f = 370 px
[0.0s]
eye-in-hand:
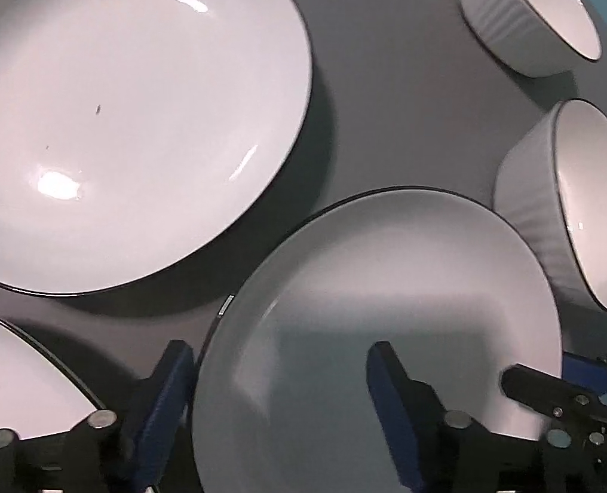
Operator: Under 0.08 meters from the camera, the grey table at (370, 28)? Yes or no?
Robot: no
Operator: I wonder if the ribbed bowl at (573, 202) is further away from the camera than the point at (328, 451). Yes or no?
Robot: yes
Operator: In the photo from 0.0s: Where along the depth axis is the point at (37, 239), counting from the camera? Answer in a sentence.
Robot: The image puts the point at (37, 239) at a depth of 0.117 meters.
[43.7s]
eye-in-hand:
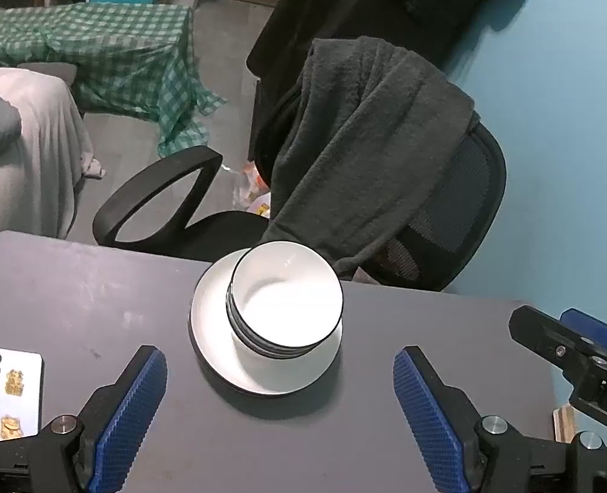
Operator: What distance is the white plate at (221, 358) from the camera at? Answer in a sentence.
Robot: Measured from the camera, the white plate at (221, 358) is 0.327 meters away.
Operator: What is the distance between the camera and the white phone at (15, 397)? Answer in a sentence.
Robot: As far as I can tell, the white phone at (15, 397) is 0.258 meters from the camera.
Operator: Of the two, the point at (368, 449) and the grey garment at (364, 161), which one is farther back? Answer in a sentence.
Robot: Between the grey garment at (364, 161) and the point at (368, 449), the one that lies farther from the camera is the grey garment at (364, 161).
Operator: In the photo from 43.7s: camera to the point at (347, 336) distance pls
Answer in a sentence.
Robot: The camera's distance to the point at (347, 336) comes out to 0.433 meters.
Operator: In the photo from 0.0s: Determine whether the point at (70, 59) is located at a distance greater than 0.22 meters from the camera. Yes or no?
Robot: no
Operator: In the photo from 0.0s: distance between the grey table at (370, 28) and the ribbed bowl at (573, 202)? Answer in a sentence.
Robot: The distance separating the grey table at (370, 28) and the ribbed bowl at (573, 202) is roughly 0.151 meters.
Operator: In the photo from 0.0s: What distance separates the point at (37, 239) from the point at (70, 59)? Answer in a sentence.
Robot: Measured in 3D, the distance from the point at (37, 239) to the point at (70, 59) is 0.081 meters.
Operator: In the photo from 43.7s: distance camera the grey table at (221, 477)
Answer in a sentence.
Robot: The camera is separated from the grey table at (221, 477) by 0.304 meters.
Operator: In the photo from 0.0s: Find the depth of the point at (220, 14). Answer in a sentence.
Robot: From the lens, the point at (220, 14) is about 0.138 meters away.
